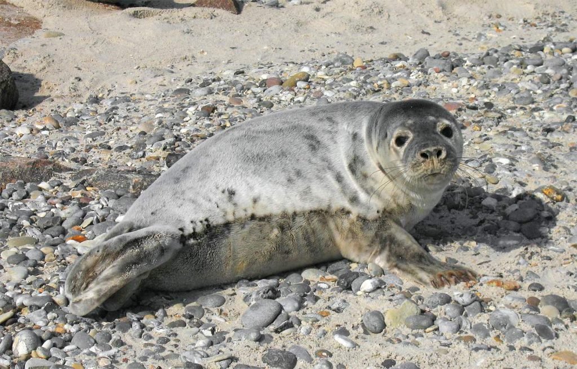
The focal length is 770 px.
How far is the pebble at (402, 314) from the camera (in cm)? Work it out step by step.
Edges: (386, 324), (418, 305)
True span: about 17.6 cm
Apparent span = sqrt((418 - 386)^2 + (324 - 305)^2) = 37 px
Distance from the camera = focal length * true span / apparent span = 770 * 17.6 / 37 = 366.3 cm
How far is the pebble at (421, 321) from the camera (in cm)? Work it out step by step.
Edges: (405, 321), (433, 321)
True span: about 13.7 cm
Apparent span = 433 - 405 = 28 px
Distance from the camera = focal length * true span / apparent span = 770 * 13.7 / 28 = 376.8 cm
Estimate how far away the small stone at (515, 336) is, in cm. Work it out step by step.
Edges: (504, 335), (524, 335)
True span: about 9.1 cm
Apparent span = 524 - 504 = 20 px
Distance from the camera = focal length * true span / apparent span = 770 * 9.1 / 20 = 350.4 cm
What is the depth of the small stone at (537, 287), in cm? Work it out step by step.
Edges: (527, 287), (544, 287)
True span: about 8.5 cm
Apparent span = 544 - 527 = 17 px
Distance from the camera = focal length * true span / apparent span = 770 * 8.5 / 17 = 385.0 cm
